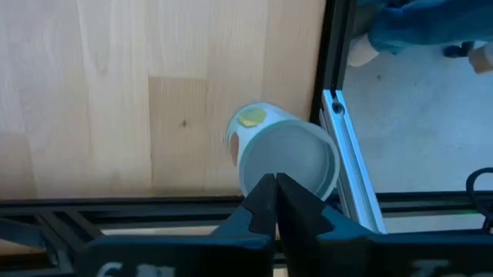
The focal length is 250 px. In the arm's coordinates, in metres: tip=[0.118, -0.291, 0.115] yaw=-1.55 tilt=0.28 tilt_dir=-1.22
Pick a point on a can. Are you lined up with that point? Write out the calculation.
Can: pixel (278, 143)
Where the gripper would land: (246, 154)
Error right in the picture ≈ 0.021 m
Error up in the picture ≈ 0.005 m
Picture right, in the arm's axes = (cos(yaw), sin(yaw)) = (cos(-1.55), sin(-1.55)) = (0.021, -1.000)
Picture up, in the arm's axes = (-sin(yaw), cos(yaw)) = (1.000, 0.021)
Move = error right × picture right + error up × picture up = 0.021 × (0.021, -1.000) + 0.005 × (1.000, 0.021) = (0.005, -0.021) m
New position = tip + move = (0.118, -0.291) + (0.005, -0.021) = (0.123, -0.312) m
Distance to move = √(0.005² + (-0.021)²) = 0.022 m
Lined up (within 0.02 m)? 0.022 ≥ 0.02, so no
